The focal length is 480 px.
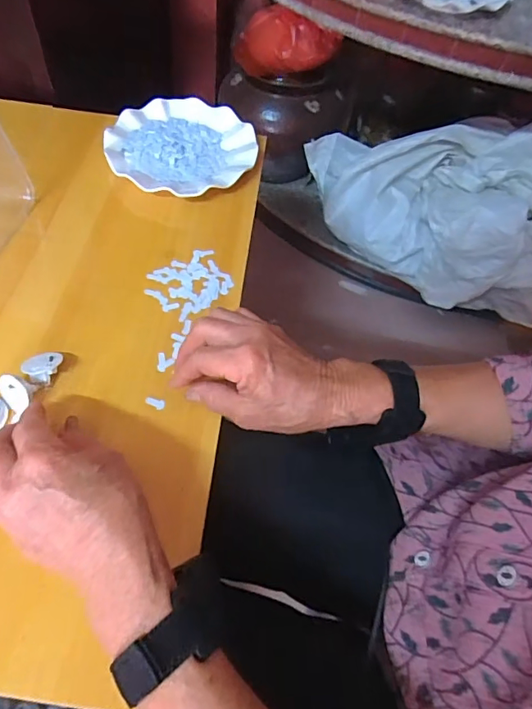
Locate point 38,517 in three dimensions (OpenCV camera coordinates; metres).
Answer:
(-0.132, 0.091, 0.293)

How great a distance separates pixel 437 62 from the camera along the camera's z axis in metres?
0.688

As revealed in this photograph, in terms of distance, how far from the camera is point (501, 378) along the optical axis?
1.279ft

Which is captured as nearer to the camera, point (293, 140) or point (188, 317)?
point (188, 317)

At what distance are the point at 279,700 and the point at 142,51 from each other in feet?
4.016

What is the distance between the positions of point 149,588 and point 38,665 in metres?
0.113

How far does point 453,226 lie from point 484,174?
17.0cm

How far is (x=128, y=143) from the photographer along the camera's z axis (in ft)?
1.850

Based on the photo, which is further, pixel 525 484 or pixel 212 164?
pixel 212 164

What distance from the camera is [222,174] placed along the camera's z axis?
1.819ft

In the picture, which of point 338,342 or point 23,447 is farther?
point 338,342

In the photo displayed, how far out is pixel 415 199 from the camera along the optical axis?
1.032m

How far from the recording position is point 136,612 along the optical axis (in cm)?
27.3

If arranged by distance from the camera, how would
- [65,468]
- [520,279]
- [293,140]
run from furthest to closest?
[293,140]
[520,279]
[65,468]

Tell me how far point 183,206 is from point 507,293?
737 millimetres

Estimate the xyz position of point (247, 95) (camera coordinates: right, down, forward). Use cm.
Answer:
(-4.4, -59.5, 102.4)

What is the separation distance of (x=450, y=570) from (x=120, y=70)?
1.244 metres

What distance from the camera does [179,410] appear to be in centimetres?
41.9

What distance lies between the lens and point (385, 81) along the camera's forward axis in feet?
3.526

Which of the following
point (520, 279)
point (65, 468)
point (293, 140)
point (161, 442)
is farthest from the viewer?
point (293, 140)

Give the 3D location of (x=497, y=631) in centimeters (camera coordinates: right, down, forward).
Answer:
(13.4, 15.7, 31.8)

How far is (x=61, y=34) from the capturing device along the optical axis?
0.972 m

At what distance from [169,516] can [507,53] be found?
0.753 m
